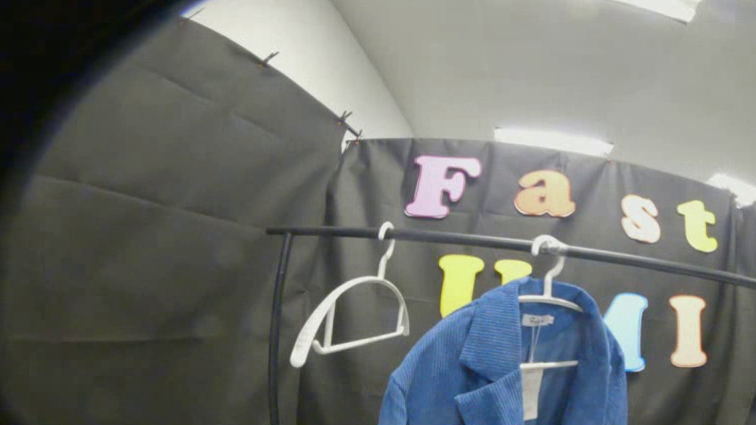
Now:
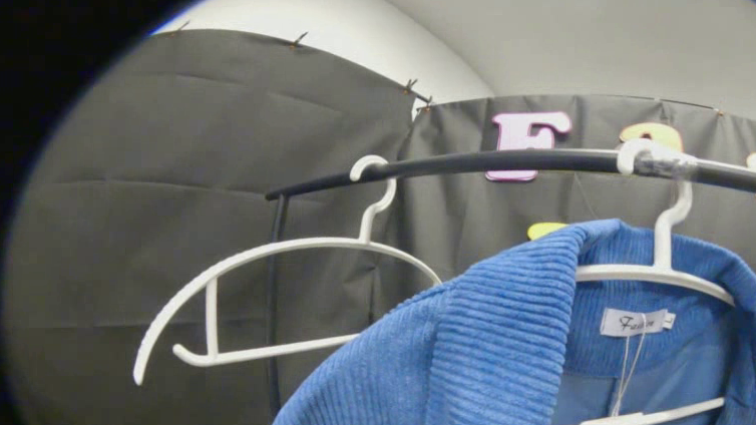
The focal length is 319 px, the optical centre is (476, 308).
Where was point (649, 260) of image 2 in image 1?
[541, 293]
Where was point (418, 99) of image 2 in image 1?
[349, 132]
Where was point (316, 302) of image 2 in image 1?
[255, 322]
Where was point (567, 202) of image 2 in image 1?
[471, 237]
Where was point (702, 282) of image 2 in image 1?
[567, 302]
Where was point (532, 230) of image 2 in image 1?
[443, 260]
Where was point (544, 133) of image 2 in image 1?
[458, 177]
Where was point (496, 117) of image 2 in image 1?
[418, 159]
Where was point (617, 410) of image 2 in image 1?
[532, 361]
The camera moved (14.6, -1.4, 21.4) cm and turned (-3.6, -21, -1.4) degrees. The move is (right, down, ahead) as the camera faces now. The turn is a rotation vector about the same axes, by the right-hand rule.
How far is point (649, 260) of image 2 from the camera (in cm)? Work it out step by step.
In image 1: (541, 293)
Lens distortion: too large to triangulate
Depth by eye ≈ 17.7 cm
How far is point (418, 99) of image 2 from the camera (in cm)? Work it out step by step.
In image 1: (349, 132)
Lens distortion: too large to triangulate
Depth by eye ≈ 124.0 cm
